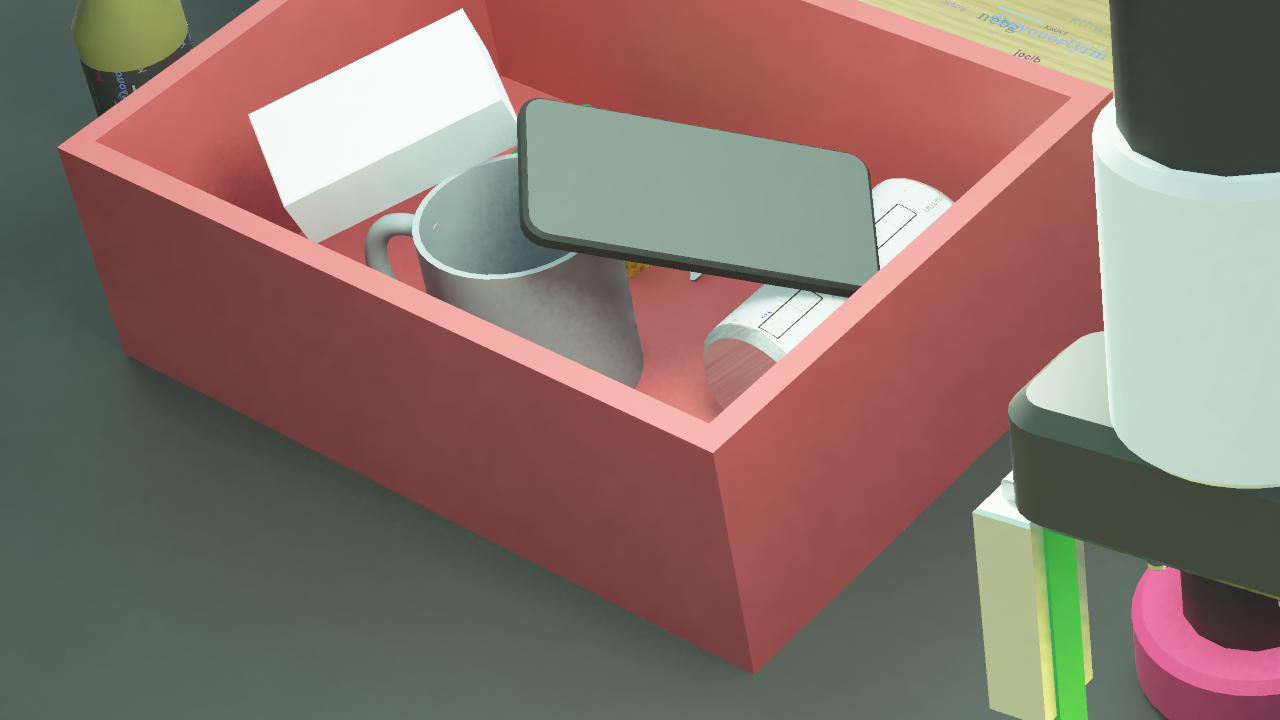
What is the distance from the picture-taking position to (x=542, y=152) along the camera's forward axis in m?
1.417

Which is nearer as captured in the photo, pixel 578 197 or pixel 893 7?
pixel 578 197

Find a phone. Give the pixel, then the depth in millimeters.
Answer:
(694, 198), 1429 millimeters

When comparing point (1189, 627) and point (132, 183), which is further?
point (132, 183)

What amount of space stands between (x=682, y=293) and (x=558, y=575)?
0.180m

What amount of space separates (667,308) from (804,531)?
21.4 cm

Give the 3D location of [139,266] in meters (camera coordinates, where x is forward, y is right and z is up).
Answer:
(1.524, -0.222, 0.041)

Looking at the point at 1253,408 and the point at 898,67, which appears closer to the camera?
the point at 1253,408

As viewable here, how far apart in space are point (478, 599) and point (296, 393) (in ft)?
0.447

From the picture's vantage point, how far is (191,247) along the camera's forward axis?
1480 mm

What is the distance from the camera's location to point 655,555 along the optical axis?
1.366 metres

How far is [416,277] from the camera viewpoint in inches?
62.67

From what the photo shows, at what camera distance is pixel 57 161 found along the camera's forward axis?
1.712 meters

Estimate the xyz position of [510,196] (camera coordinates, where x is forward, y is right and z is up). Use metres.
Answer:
(1.511, -0.057, 0.072)

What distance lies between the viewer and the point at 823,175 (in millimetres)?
1460

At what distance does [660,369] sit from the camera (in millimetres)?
1515

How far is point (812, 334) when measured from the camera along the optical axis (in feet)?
4.381

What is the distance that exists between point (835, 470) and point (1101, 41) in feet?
4.935
